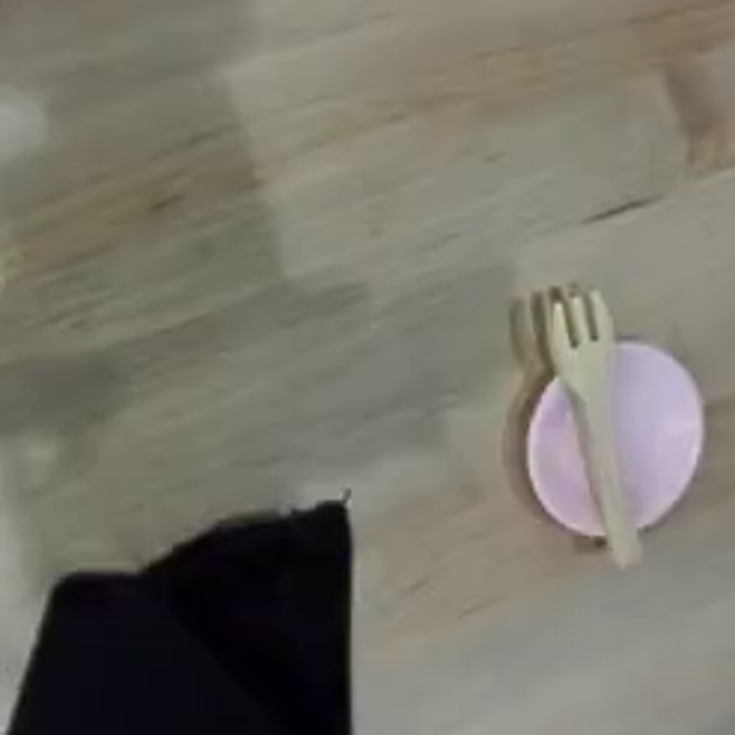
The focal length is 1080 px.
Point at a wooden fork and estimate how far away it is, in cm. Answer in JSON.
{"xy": [578, 337], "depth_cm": 41.2}
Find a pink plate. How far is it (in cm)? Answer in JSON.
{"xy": [656, 394], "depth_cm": 43.7}
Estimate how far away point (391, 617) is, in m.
0.430
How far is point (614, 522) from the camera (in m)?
0.439
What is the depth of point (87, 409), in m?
0.376
